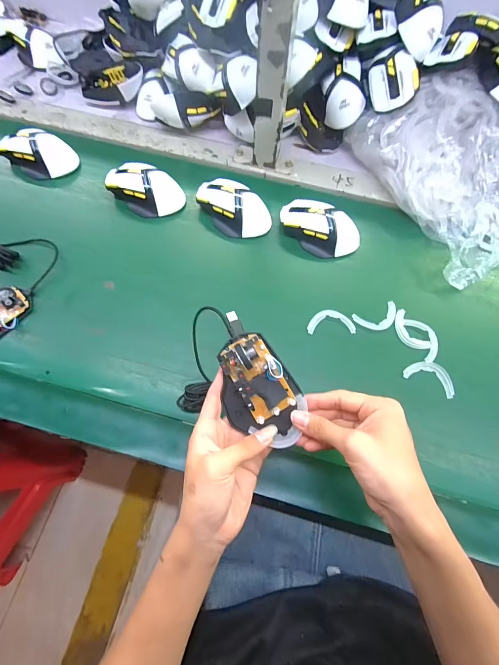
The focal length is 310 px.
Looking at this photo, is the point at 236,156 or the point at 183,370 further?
the point at 236,156

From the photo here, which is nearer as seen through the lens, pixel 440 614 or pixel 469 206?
pixel 440 614

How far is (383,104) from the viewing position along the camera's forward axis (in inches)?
18.06

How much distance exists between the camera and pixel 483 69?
447 millimetres

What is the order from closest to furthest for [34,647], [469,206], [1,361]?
[1,361], [469,206], [34,647]

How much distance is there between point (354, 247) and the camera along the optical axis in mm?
464

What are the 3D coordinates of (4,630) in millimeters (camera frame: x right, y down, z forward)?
(-647, 788, 826)

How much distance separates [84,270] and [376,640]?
548 millimetres

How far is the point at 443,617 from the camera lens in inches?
10.22

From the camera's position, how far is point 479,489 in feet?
1.163

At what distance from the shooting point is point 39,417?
361mm

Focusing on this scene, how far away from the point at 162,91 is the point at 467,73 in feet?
1.535

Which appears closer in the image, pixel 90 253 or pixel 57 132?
pixel 90 253

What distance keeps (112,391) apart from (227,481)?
190 mm

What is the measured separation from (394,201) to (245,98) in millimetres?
268

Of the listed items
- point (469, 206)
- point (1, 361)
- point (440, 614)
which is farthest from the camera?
point (469, 206)

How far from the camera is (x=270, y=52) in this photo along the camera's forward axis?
1.202ft

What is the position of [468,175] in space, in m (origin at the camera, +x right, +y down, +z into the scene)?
(0.319, -0.229, 0.455)

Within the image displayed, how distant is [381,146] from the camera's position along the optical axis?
46.7 centimetres

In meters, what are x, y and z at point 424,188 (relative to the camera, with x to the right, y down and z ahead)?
(0.259, -0.212, 0.462)

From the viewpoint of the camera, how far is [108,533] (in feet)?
3.079

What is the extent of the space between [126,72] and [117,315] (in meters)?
0.442

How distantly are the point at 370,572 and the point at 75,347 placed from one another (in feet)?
1.524
